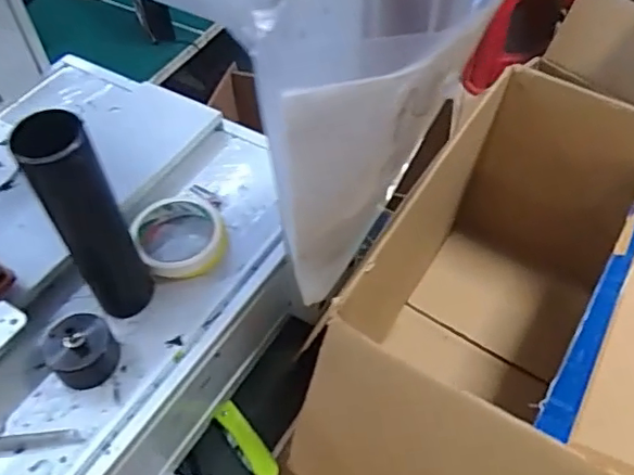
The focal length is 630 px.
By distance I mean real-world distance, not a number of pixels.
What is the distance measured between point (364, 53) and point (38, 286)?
0.409 meters

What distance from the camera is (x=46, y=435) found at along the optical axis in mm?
538

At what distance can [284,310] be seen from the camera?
2.415ft

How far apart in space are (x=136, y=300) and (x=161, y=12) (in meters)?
0.841

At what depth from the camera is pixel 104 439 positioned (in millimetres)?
540

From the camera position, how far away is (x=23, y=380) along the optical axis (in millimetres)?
578

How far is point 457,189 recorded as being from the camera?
0.832 metres

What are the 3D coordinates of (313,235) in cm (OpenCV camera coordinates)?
(-0.3, -0.1, 54.8)

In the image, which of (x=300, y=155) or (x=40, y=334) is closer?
(x=300, y=155)

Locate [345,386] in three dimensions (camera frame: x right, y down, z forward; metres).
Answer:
(0.026, 0.137, 0.578)

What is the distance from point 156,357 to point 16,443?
13.3 centimetres

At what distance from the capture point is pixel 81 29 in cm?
145.0

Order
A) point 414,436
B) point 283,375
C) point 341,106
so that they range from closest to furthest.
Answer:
point 341,106 → point 414,436 → point 283,375

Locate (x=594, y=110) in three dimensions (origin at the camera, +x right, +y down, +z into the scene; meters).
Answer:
(0.342, -0.157, 0.777)

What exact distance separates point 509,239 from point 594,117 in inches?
9.40

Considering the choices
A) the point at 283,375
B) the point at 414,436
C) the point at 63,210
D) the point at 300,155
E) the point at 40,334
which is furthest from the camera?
the point at 283,375

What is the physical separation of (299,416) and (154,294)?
188 millimetres

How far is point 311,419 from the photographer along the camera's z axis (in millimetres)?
610

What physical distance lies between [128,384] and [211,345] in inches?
3.25

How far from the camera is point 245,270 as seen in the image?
64.4 centimetres

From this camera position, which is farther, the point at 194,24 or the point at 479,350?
the point at 194,24

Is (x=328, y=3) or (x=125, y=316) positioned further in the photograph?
(x=125, y=316)

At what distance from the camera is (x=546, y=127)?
2.743 ft
